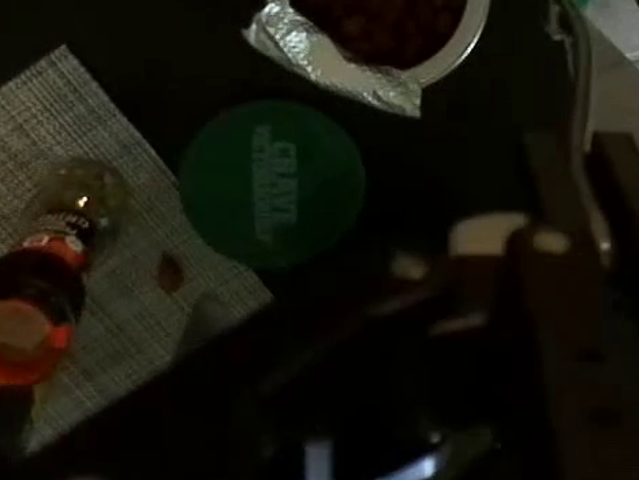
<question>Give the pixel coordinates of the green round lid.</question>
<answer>272,186</answer>
